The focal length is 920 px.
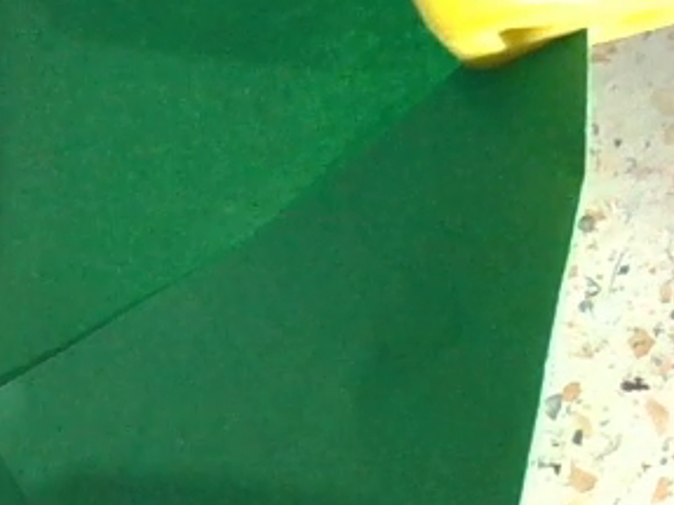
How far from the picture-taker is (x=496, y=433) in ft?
0.346

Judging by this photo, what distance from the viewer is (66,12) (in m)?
0.111

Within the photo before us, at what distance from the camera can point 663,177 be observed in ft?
0.372

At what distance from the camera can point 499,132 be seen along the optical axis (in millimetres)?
109

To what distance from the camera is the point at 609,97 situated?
115 mm

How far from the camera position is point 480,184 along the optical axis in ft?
0.356

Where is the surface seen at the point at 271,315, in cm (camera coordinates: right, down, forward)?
(-0.8, 0.7, 10.7)

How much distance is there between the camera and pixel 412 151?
0.109m

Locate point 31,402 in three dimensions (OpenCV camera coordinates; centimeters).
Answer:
(-3.6, 1.8, 10.6)

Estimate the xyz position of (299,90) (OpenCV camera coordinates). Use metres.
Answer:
(-0.005, -0.019, 0.110)

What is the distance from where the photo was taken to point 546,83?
0.352ft

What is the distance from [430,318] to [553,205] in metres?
0.019

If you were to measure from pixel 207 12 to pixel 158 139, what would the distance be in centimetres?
1.6

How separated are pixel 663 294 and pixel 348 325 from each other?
38 mm

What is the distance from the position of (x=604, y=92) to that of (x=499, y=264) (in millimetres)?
25

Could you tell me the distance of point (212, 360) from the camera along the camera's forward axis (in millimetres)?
106

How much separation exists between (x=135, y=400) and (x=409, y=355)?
1.28 inches

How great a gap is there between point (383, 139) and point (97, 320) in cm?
4.0
